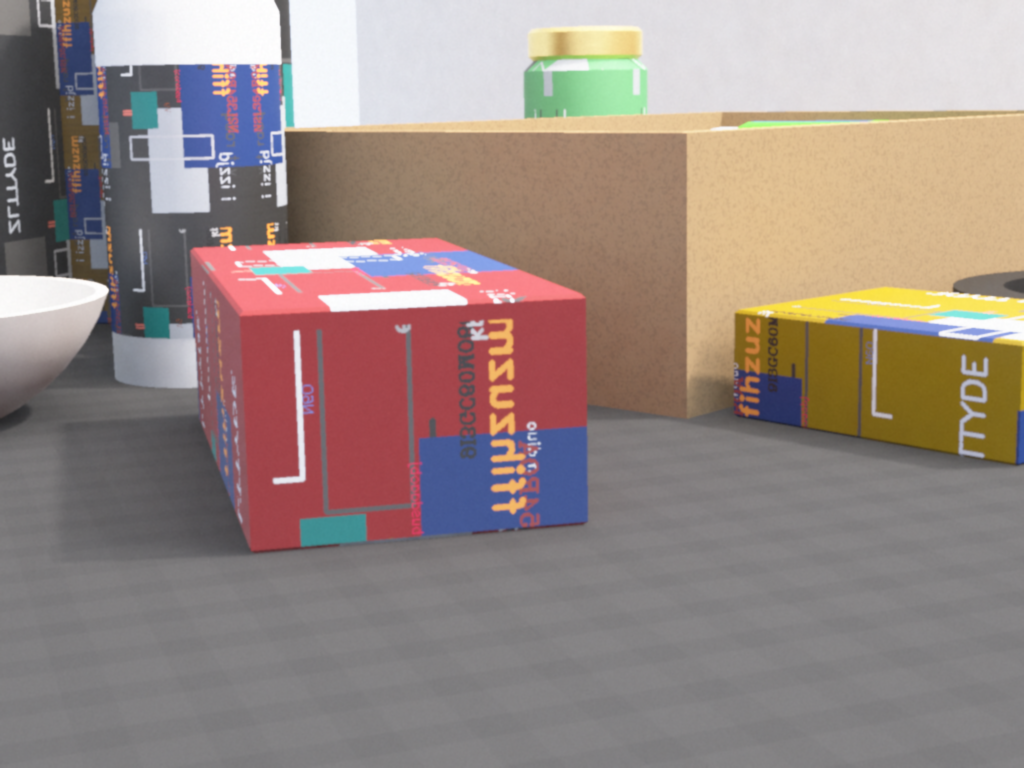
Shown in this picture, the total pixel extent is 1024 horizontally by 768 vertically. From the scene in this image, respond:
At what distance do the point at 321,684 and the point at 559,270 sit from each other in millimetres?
229

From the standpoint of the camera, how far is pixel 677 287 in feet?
1.404

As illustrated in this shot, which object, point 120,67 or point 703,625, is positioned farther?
point 120,67

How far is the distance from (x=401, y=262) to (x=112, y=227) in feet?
0.478

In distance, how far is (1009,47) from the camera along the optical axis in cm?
358.7

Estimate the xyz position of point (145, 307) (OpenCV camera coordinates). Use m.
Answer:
(-0.110, -0.023, 0.490)

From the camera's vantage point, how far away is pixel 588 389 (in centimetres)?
45.4

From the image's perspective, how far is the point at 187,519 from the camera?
338 millimetres

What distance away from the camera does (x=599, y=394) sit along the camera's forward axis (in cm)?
45.1

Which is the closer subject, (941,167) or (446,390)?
(446,390)

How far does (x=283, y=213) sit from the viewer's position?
50.5 cm

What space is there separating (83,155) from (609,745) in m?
0.461

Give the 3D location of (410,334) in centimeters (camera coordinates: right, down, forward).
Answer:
(-1.9, -0.9, 31.2)

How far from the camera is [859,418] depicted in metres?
0.402

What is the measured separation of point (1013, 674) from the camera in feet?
0.792

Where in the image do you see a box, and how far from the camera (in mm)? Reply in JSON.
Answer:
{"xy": [889, 369], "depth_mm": 394}

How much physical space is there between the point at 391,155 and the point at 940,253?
0.593ft

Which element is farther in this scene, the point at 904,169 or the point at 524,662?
the point at 904,169
